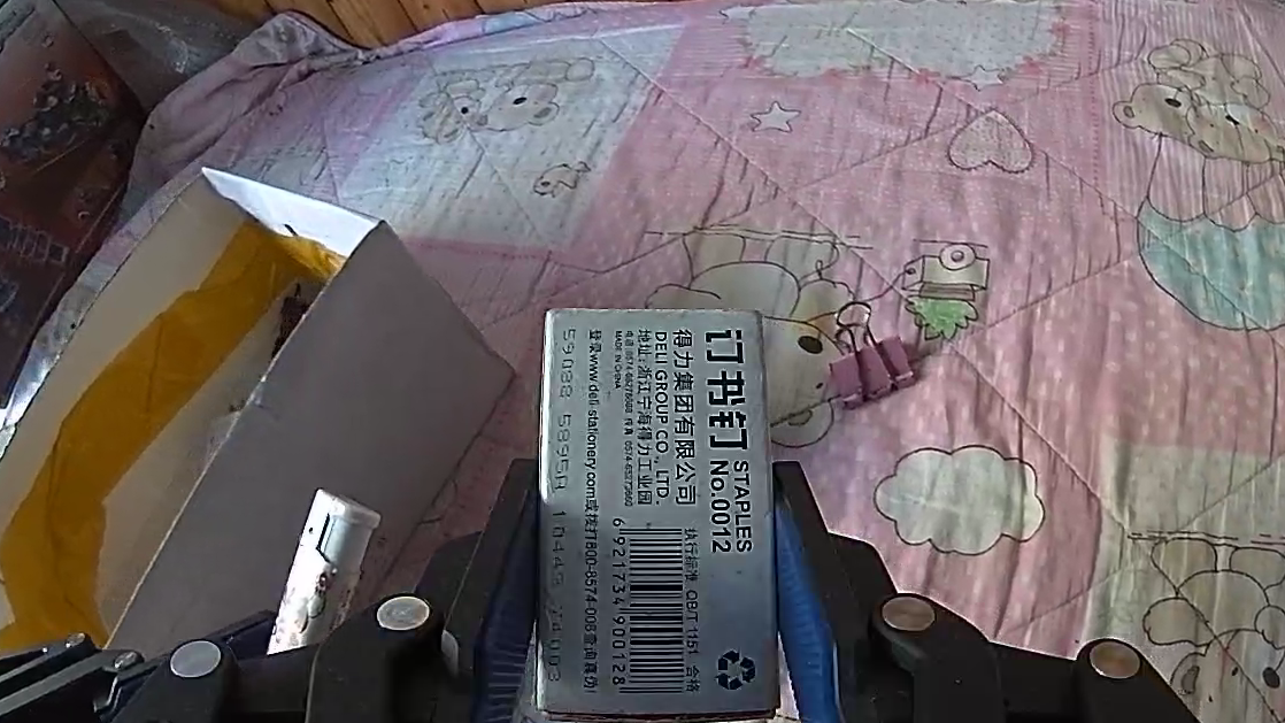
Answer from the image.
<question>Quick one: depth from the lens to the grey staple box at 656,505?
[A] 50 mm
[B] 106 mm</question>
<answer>[B]</answer>
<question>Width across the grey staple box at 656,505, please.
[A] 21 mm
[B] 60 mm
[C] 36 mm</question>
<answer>[C]</answer>
